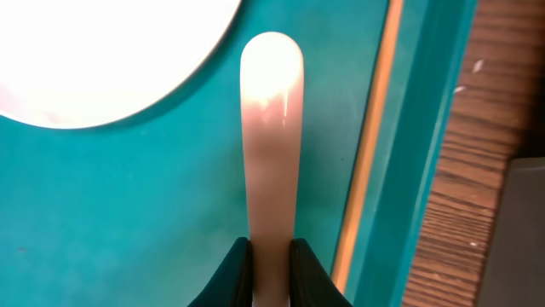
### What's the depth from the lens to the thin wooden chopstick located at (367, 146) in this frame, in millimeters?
About 138 millimeters

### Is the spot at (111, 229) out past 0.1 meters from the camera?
Yes

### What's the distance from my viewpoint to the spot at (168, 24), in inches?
About 5.8 inches

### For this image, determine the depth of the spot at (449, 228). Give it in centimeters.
About 13.8 centimeters

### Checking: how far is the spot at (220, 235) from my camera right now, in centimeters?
About 14.7 centimeters

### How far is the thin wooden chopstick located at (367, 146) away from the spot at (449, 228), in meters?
About 0.058 meters

